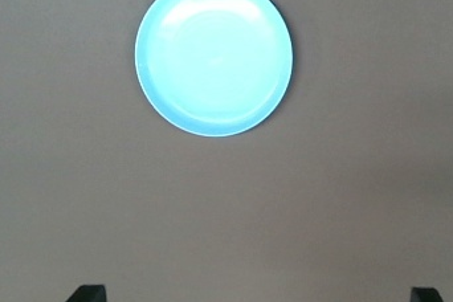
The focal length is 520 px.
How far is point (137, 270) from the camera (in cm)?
66.5
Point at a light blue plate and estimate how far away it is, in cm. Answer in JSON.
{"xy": [213, 44], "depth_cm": 60.5}
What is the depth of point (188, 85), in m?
0.61
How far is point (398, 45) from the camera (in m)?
0.60
